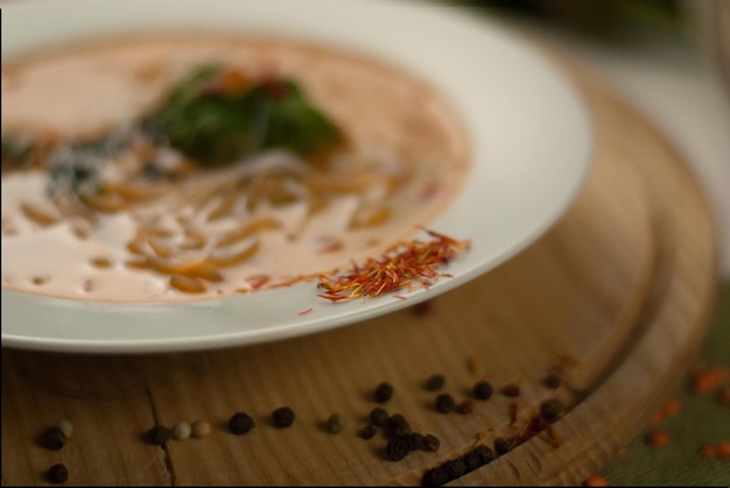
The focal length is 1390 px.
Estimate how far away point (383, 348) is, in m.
0.305
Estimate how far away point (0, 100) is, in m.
0.362
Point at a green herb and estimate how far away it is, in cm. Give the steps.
Pixel: (238, 119)
Edges: (152, 114), (336, 126)
Apparent size = √((336 − 152)² + (126 − 114)²) = 184 px
True size ≈ 4.8 cm
Distance from the camera = focal length × true size / apparent size = 1390 × 4.8 / 184 = 36.3 cm
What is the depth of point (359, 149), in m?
0.362
